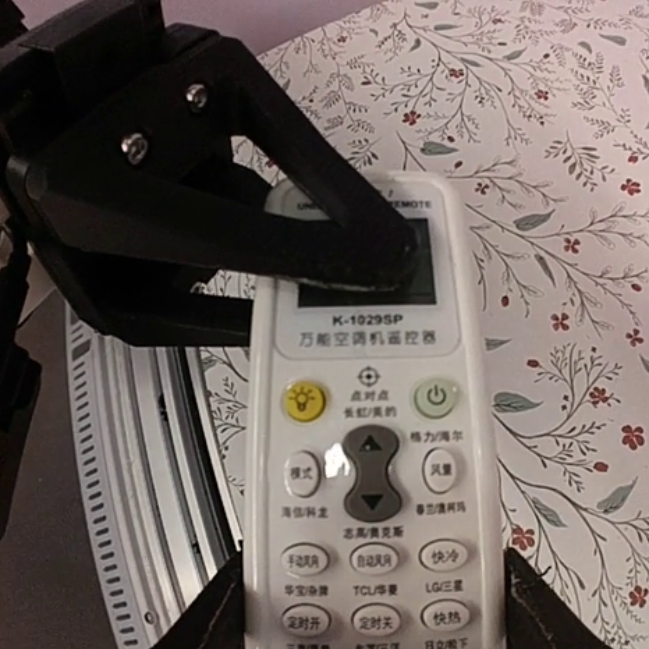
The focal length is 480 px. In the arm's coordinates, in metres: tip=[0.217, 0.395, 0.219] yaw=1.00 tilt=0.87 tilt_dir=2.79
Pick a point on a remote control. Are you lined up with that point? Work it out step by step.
Remote control: at (375, 561)
Where the gripper would land if lowered vertically: (376, 573)
Error right in the picture ≈ 0.005 m
Error up in the picture ≈ 0.004 m
Picture right, in the arm's axes = (cos(yaw), sin(yaw)) = (cos(1.00), sin(1.00)) = (0.540, 0.841)
Picture up, in the arm's axes = (-sin(yaw), cos(yaw)) = (-0.841, 0.540)
Move = error right × picture right + error up × picture up = 0.005 × (0.540, 0.841) + 0.004 × (-0.841, 0.540) = (-0.001, 0.006) m
New position = tip + move = (0.217, 0.395) + (-0.001, 0.006) = (0.216, 0.401) m
Length of the move = √((-0.001)² + 0.006²) = 0.006 m
Lined up (within 0.02 m)? 0.006 < 0.02, so yes
